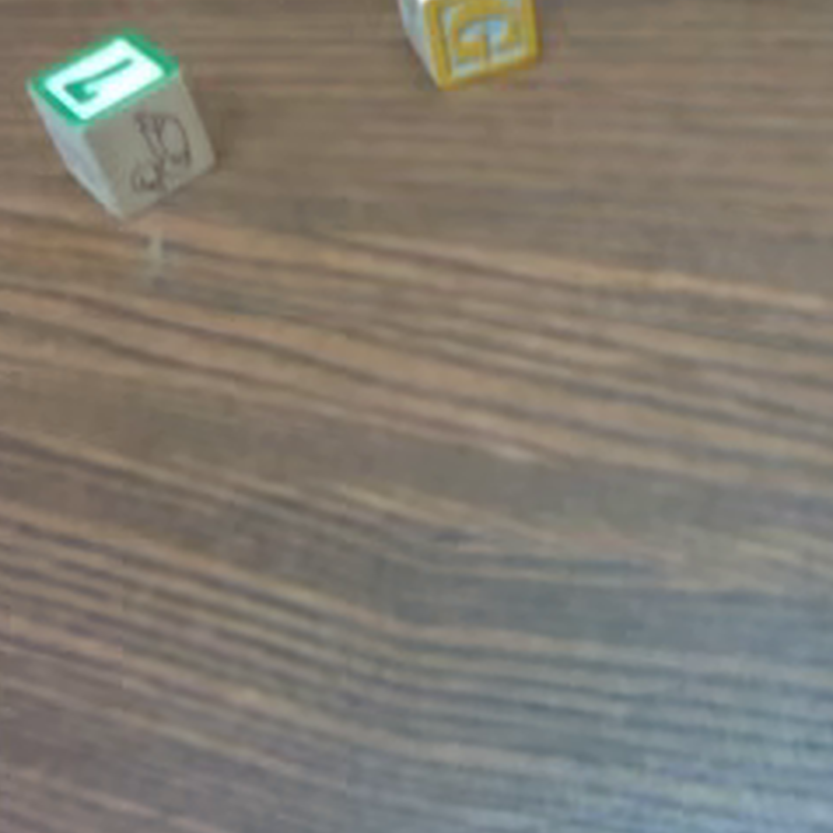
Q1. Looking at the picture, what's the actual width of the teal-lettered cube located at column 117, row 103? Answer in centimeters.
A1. Around 3.4 cm

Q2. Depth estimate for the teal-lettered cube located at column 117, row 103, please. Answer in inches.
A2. Around 10.6 in

